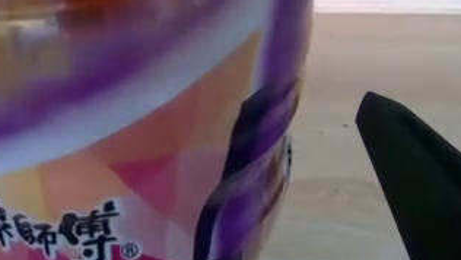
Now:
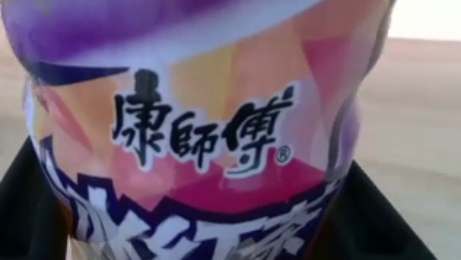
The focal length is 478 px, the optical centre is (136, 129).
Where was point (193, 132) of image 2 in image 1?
moved
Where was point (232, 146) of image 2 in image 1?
moved
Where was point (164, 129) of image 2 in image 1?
moved
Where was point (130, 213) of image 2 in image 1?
on the gripper
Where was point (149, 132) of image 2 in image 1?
moved
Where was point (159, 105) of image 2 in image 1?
moved
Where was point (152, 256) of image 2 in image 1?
on the gripper
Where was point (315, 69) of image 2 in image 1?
on the gripper
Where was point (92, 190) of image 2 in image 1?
on the gripper
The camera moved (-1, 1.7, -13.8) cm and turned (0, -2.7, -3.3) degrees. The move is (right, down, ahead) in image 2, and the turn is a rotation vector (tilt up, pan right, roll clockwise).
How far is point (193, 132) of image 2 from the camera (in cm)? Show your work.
In image 1: it moved, so can't triangulate
Estimated depth: about 6.6 cm
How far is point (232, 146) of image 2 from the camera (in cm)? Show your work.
In image 1: it moved, so can't triangulate
Estimated depth: about 6.8 cm
